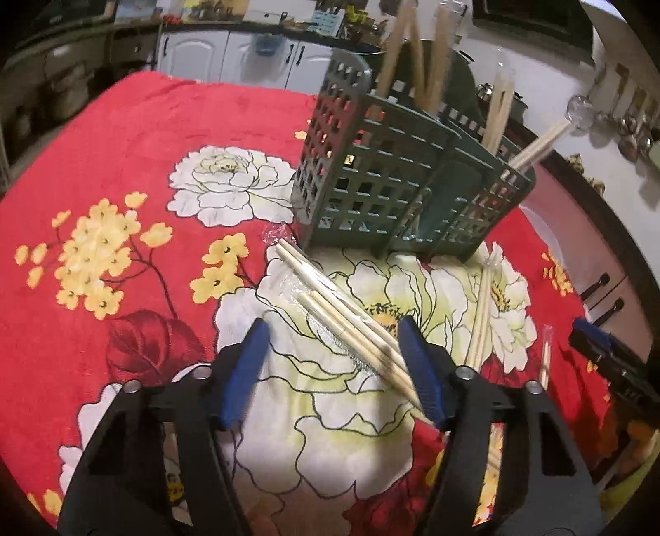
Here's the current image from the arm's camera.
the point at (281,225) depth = 17.0 cm
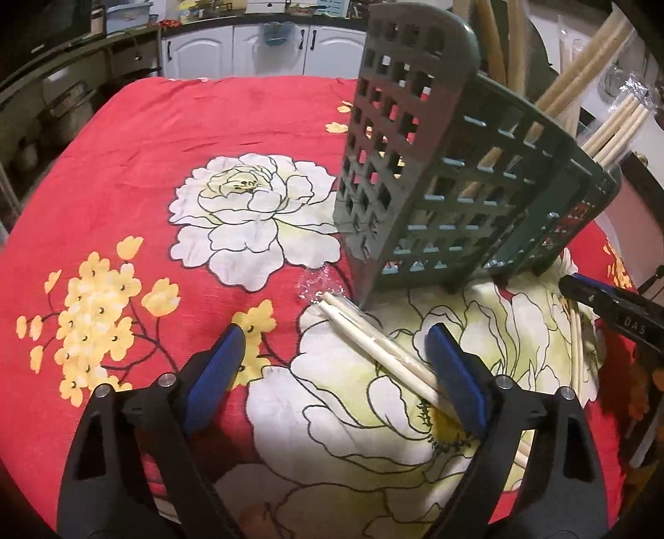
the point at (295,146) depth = 18.4 cm
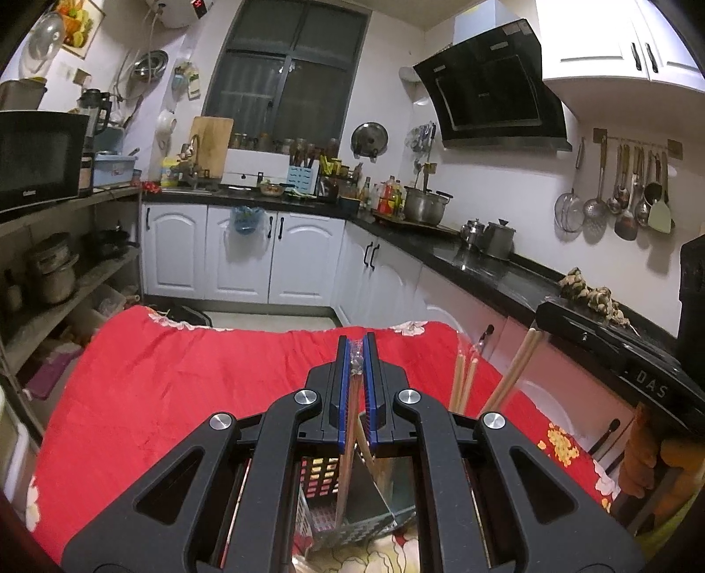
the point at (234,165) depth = 174.2 cm
